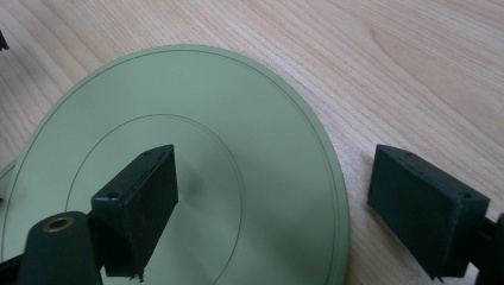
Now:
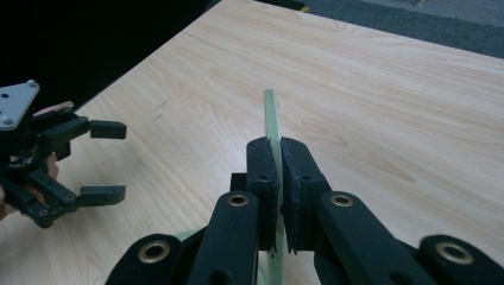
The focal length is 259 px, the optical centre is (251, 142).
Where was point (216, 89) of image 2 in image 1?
out of view
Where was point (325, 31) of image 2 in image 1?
out of view
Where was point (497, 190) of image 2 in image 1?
out of view
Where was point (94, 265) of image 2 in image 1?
out of view
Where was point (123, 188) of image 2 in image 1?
moved
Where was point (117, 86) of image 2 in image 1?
out of view
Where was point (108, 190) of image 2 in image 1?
moved
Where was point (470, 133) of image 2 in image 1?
out of view
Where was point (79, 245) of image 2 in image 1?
out of view
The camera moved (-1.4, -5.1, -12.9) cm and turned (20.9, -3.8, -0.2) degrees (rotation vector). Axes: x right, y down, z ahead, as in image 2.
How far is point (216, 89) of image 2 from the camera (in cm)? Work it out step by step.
Match in image 1: out of view, so can't triangulate
Depth by eye ≈ 39.0 cm
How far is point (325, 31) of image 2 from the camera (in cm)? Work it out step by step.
Match in image 1: out of view, so can't triangulate
Depth by eye ≈ 39.8 cm
